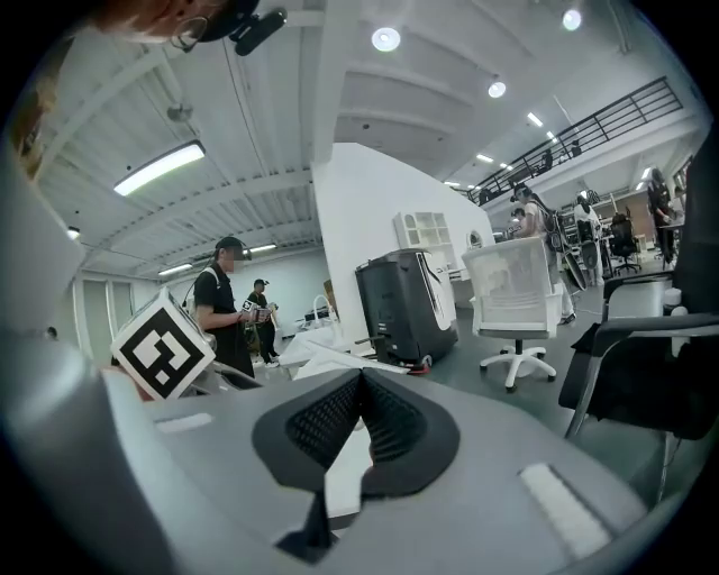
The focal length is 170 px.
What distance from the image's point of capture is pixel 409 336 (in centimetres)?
128.7

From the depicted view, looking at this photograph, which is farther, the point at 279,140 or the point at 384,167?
the point at 384,167

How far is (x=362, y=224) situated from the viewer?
8.238 ft

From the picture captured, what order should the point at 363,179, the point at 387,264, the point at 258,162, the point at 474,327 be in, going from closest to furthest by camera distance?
1. the point at 474,327
2. the point at 387,264
3. the point at 258,162
4. the point at 363,179

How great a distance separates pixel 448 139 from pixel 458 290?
5764 millimetres

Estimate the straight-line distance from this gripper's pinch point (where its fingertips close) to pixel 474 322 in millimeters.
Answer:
1107

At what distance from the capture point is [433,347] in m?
1.333

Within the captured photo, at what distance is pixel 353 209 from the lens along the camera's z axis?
8.120ft

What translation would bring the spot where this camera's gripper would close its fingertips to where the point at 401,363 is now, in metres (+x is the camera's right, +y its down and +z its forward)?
(0.352, 0.625, 1.256)

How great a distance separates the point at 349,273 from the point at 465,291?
77.91 inches

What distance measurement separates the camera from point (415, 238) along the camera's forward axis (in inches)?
103.89

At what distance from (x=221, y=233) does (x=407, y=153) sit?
6.583m

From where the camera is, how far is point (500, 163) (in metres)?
4.988

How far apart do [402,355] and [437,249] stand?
2.140m

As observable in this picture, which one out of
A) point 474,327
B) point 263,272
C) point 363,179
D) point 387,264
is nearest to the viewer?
point 474,327

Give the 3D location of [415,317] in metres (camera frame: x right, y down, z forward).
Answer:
(0.430, 0.262, 1.312)

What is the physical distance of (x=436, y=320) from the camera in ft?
4.571

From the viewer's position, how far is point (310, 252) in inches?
191.09

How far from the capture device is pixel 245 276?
14.106 ft

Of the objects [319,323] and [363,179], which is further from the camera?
[363,179]

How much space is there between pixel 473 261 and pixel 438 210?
2.665 m

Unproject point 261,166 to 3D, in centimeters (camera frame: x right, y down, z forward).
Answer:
(-131.1, -154.4, 175.9)

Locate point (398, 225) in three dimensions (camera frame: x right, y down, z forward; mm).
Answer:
(609, -989, 2687)

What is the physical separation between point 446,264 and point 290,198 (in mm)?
3041

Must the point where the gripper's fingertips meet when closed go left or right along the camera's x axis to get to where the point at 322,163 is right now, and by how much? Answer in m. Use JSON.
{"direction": "left", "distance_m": 0.453}

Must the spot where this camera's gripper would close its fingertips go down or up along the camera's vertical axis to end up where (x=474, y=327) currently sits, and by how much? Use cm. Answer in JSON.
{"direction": "down", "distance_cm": 21.3}

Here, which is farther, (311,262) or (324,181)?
(311,262)
